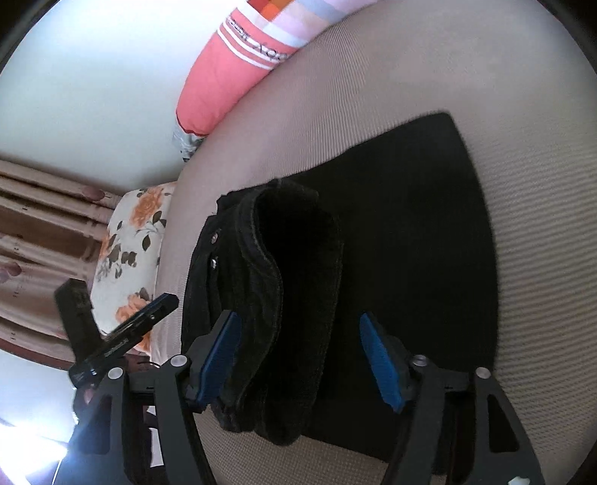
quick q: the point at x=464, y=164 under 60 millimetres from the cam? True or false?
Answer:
False
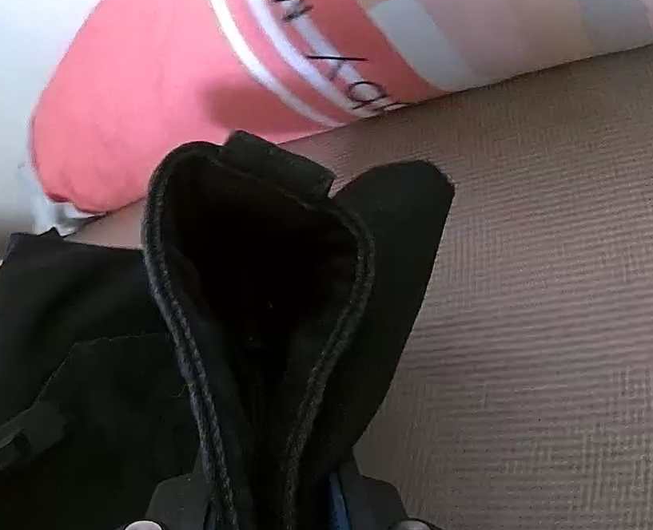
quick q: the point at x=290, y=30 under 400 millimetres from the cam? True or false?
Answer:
True
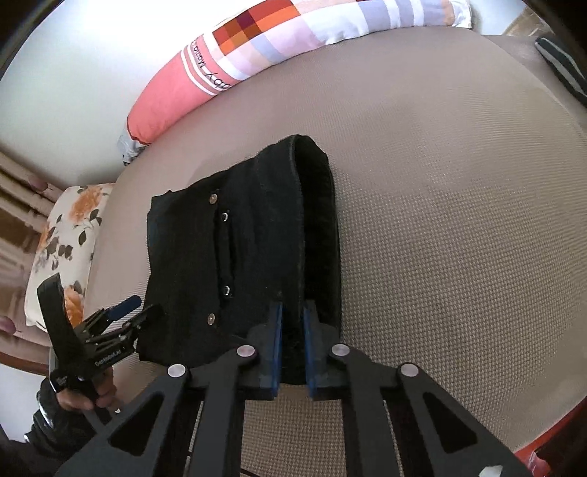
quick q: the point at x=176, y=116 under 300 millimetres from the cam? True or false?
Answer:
False
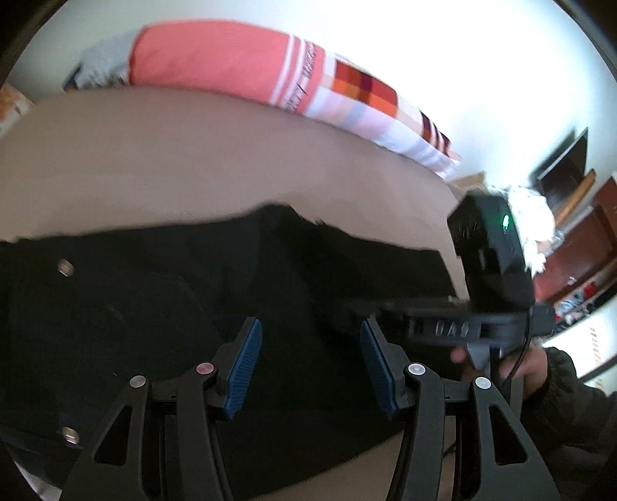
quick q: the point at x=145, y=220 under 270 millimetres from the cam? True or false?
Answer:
True
